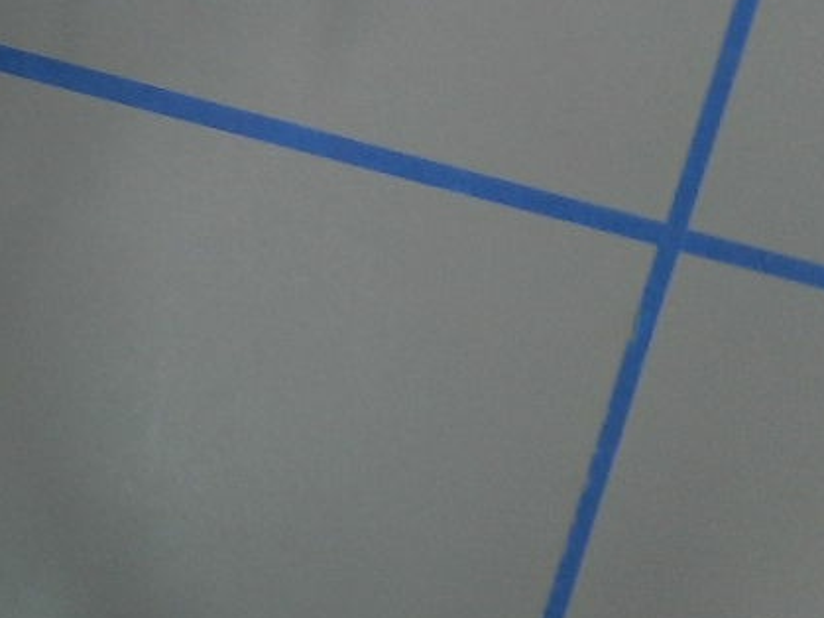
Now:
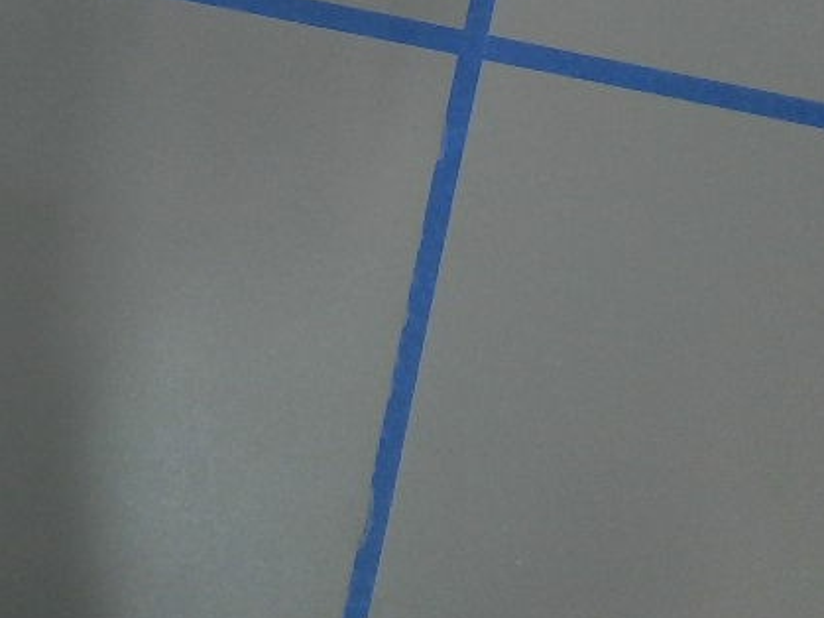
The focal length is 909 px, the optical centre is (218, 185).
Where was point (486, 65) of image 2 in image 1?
[682, 256]
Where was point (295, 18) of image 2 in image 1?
[515, 204]
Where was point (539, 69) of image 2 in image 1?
[729, 262]
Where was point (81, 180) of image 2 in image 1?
[302, 347]
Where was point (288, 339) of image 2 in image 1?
[480, 502]
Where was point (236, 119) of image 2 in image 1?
[452, 295]
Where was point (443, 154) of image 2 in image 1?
[636, 336]
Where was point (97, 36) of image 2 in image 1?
[329, 211]
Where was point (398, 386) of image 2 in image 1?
[574, 547]
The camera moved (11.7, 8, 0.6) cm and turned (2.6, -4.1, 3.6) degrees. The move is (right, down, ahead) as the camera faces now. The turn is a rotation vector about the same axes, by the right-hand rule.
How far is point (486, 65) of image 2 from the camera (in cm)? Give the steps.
Same point in image 1: (682, 256)
Lens distortion: small
With the camera's turn undone = (682, 256) rotated by (-2.6, 4.1, -3.6) degrees = (774, 269)
Parallax in x = 774 − 486 = 288 px
Pixels from centre = 774 − 218 = 556 px
Depth = (focal length × move right − pixels from centre × move ahead) ÷ parallax = (909 × 11.7 − 556 × 0.6) ÷ 288 = (10635.3 − 333.6) ÷ 288 = 10301.7 ÷ 288 = 35.8 cm
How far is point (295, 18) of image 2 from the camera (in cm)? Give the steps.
Same point in image 1: (515, 204)
Lens distortion: small
With the camera's turn undone = (515, 204) rotated by (-2.6, 4.1, -3.6) degrees = (591, 225)
Parallax in x = 591 − 295 = 296 px
Pixels from centre = 591 − 218 = 373 px
Depth = (focal length × move right − pixels from centre × move ahead) ÷ parallax = (909 × 11.7 − 373 × 0.6) ÷ 296 = (10635.3 − 223.8) ÷ 296 = 10411.5 ÷ 296 = 35.2 cm
